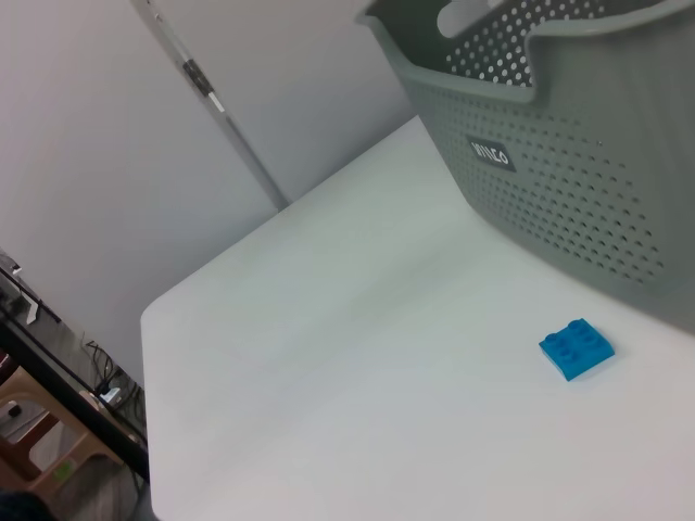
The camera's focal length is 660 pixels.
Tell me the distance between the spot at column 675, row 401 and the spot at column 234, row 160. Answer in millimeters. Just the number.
600
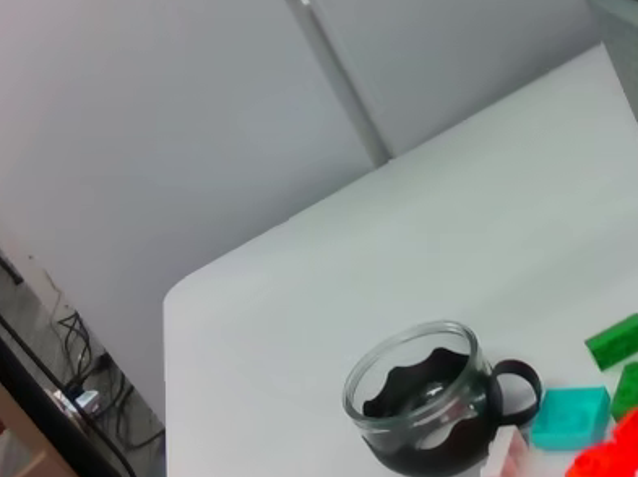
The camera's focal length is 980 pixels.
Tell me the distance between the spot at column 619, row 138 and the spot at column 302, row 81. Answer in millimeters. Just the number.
281
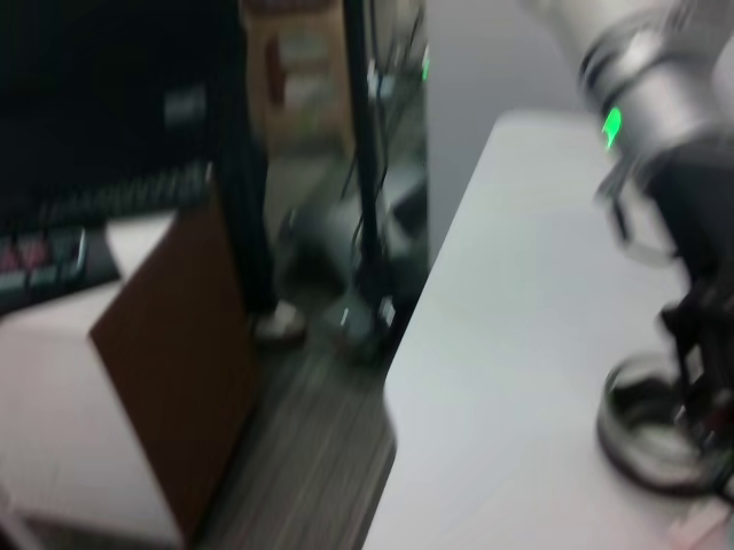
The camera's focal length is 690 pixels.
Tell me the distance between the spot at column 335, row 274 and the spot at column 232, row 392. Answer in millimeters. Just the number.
437
